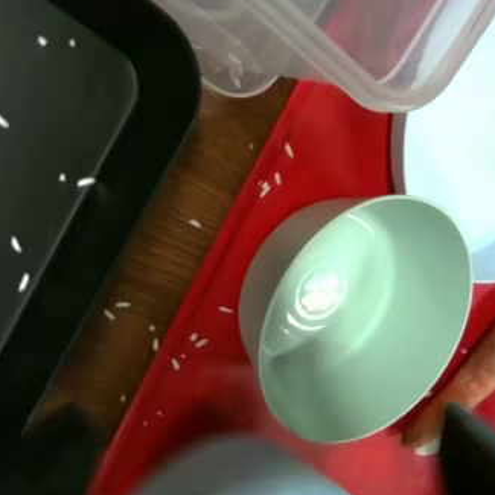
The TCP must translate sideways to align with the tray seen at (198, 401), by 0.033 meters left.
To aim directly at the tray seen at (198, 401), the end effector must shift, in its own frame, down.
